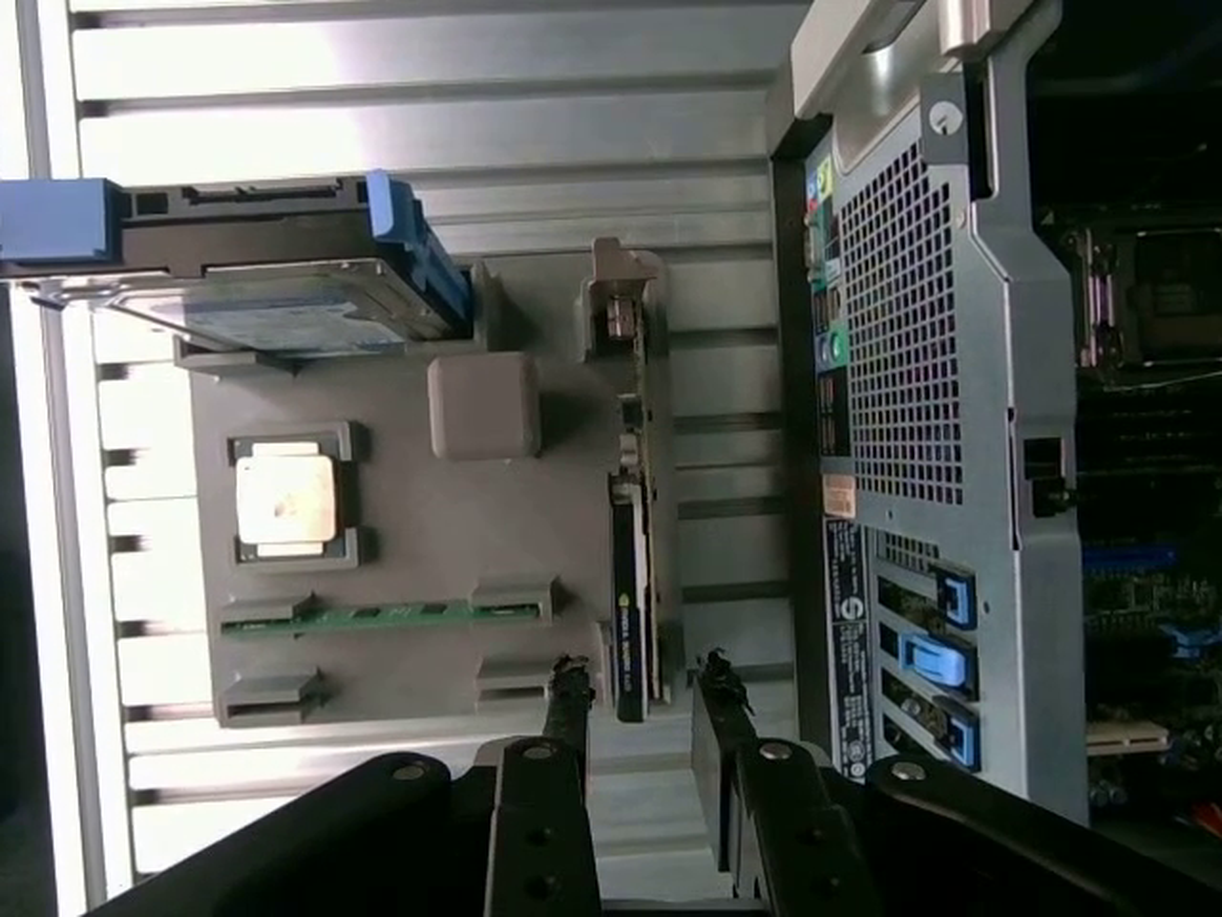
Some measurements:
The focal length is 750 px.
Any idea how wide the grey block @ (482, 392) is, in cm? The grey block @ (482, 392) is roughly 3.0 centimeters across.
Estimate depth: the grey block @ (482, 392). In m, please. The z-distance from the camera to the grey block @ (482, 392) is 0.205 meters.
